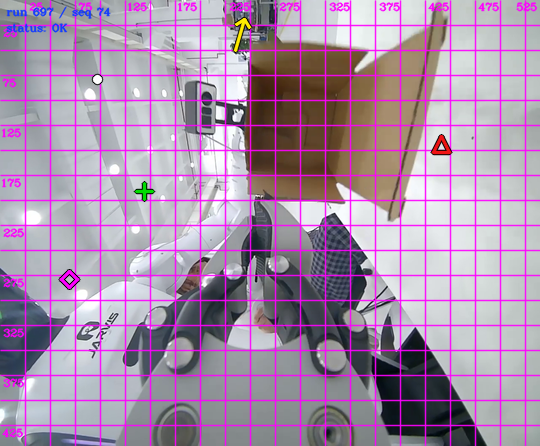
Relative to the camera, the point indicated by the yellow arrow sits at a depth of 3.8 m.
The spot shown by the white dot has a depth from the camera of 3.4 m.
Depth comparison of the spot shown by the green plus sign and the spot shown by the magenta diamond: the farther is the spot shown by the green plus sign.
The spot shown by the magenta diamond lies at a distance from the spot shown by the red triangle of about 4.5 m.
